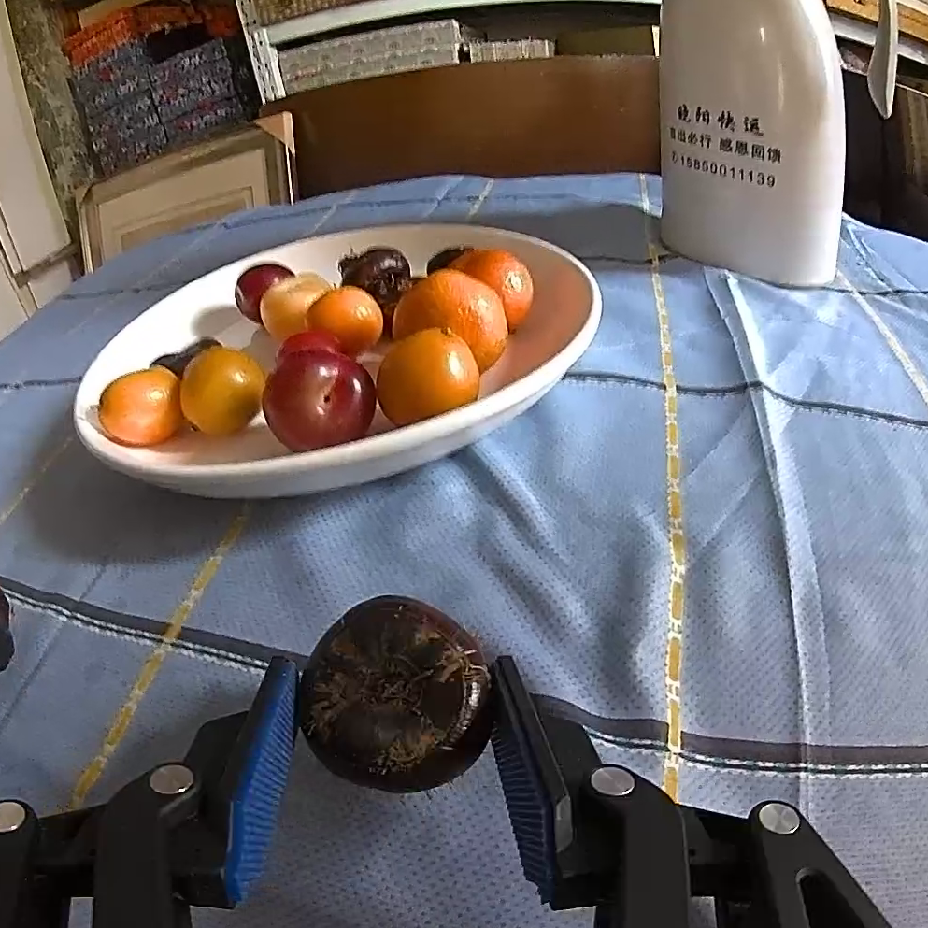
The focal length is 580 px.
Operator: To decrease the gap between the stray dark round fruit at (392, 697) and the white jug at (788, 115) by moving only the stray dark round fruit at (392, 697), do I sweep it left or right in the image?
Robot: right
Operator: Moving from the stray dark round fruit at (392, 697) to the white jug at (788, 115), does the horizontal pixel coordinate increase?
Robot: yes
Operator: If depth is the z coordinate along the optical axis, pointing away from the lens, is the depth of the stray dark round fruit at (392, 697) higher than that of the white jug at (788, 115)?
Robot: no
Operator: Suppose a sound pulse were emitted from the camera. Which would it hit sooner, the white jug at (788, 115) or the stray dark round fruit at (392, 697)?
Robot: the stray dark round fruit
